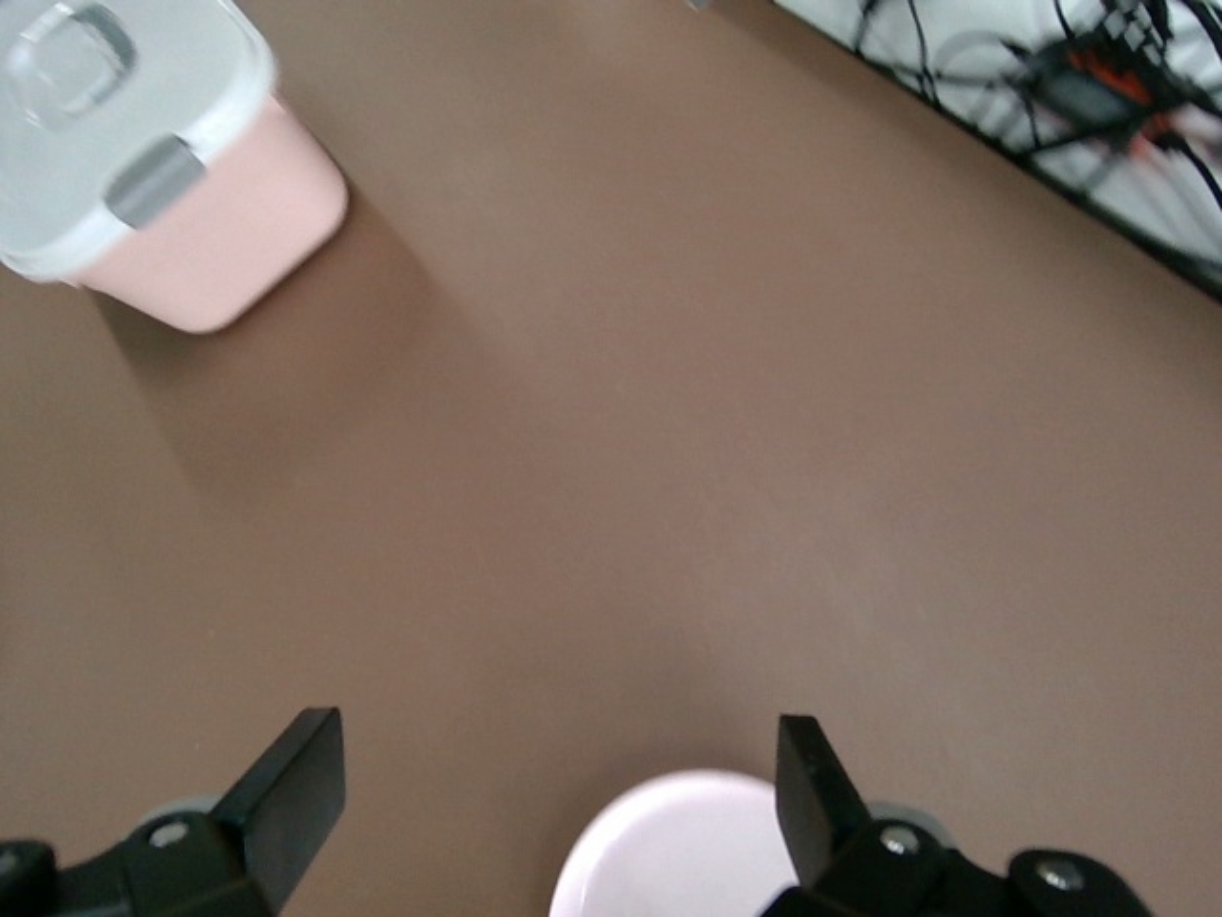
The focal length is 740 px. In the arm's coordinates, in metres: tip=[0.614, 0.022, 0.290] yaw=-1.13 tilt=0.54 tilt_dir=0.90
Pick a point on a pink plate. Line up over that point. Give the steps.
Pink plate: pixel (669, 849)
Going straight down, the gripper lands at: (726, 736)
Error right in the image: about -0.035 m
Error up in the image: about -0.059 m
Image right, in the arm's axes = (cos(yaw), sin(yaw)) = (cos(-1.13), sin(-1.13)) = (0.427, -0.904)
Image up, in the arm's axes = (-sin(yaw), cos(yaw)) = (0.904, 0.427)
Move = error right * image right + error up * image up = -0.035 * (0.427, -0.904) + (-0.059) * (0.904, 0.427) = (-0.068, 0.006) m
Goal = tip + move = (0.614, 0.022) + (-0.068, 0.006) = (0.546, 0.028) m
Distance to move = sqrt((-0.068)^2 + 0.006^2) = 0.068 m
Lined up to begin with (within 0.02 m)? 0.068 >= 0.02, so no
